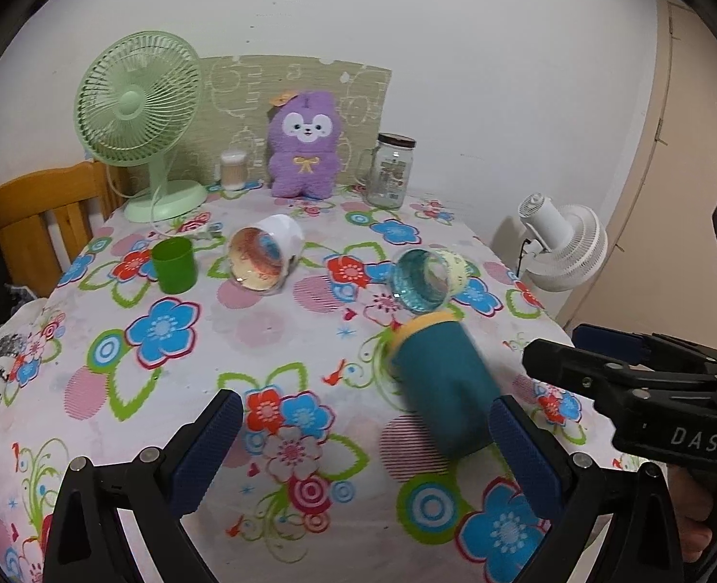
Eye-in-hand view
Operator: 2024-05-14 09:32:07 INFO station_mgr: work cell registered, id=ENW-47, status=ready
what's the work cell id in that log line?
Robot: The work cell id is ENW-47.
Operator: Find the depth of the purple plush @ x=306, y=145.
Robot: 489 mm
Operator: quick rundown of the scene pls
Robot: A table with a flower-print cloth holds several cups and containers, some of them lying on their sides. A fan, a plush toy and a lidded glass jar stand toward the back against a pale wall. Black gripper parts show at the bottom and right of the frame.
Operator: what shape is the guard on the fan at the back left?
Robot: round, like a disc
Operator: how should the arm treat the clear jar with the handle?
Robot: gently, keep it upright
